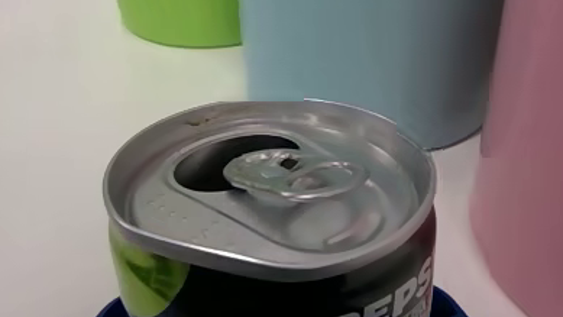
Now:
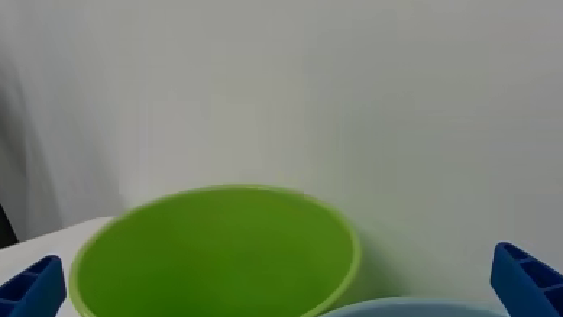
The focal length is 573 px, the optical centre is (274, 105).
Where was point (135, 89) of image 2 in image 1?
out of view
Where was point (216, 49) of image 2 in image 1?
out of view
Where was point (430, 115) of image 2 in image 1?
out of view
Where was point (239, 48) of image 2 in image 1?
out of view
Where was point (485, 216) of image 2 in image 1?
out of view
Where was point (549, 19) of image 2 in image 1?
out of view
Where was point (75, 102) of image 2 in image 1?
out of view
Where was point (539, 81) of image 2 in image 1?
out of view
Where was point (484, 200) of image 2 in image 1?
out of view
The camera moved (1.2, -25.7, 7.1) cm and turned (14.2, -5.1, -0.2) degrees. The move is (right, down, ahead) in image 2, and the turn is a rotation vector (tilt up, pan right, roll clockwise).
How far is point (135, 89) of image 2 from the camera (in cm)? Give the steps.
Same point in image 1: out of view, so can't triangulate
Depth by eye ≈ 69.9 cm
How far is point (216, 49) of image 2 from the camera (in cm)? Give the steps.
Same point in image 1: out of view, so can't triangulate
Depth by eye ≈ 50.1 cm
